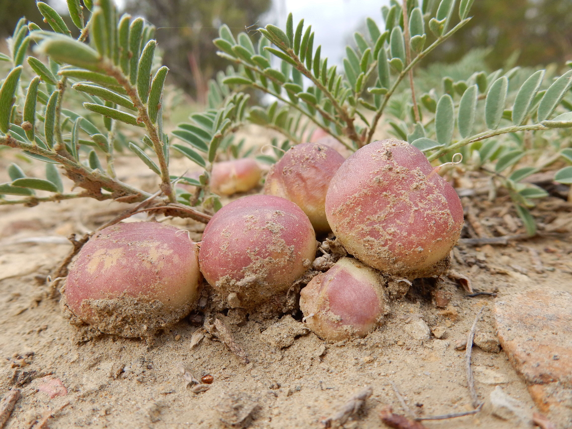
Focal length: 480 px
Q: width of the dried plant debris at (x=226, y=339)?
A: Best guess: 0.2 cm.
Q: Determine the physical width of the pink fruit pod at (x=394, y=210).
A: Best guess: 2.0 cm.
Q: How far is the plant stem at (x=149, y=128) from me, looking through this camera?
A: Somewhere near 7.6 cm.
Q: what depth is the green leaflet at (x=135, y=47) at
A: Looks like 6.5 cm.
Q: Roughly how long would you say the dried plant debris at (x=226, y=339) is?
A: Approximately 1.0 cm.
